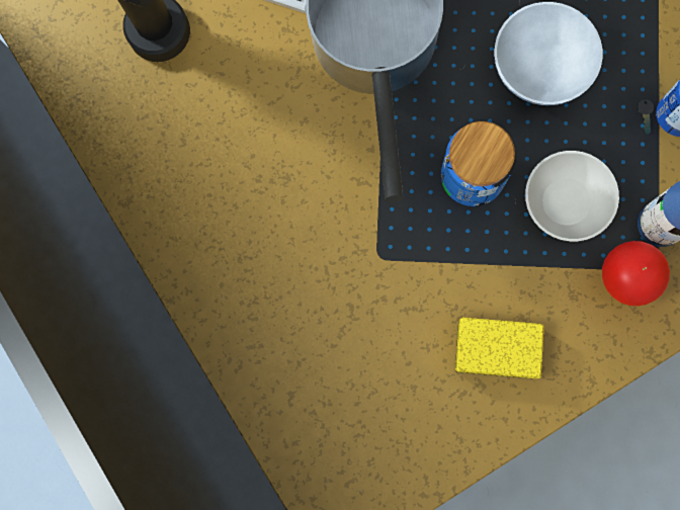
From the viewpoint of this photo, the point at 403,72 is 123 centimeters away.
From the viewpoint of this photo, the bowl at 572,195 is 126 centimeters away.
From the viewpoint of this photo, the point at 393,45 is 130 centimeters away.
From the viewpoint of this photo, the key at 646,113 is 127 centimeters away.
